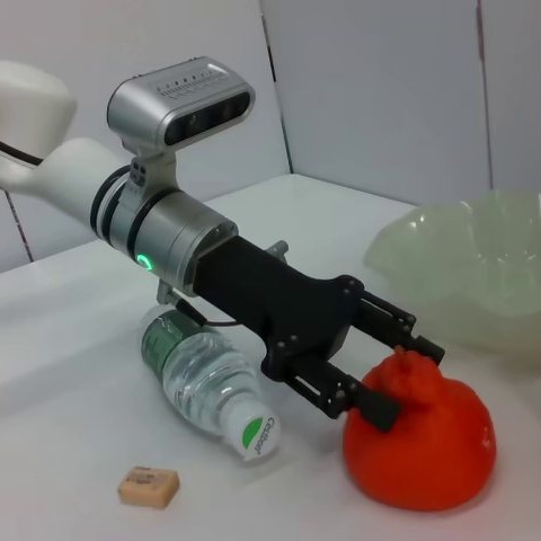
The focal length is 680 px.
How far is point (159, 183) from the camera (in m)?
0.421
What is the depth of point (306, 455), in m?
0.435
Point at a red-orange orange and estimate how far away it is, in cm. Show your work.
Location: (425, 445)
Opposite edges: (393, 507), (448, 378)
Size in pixels = √((448 − 393)² + (507 − 378)²) = 140 px
Actual size ≈ 7.6 cm
Depth = focal length × actual size ÷ size in pixels = 680 × 7.6 ÷ 140 = 36.9 cm
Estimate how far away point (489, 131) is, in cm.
65.5
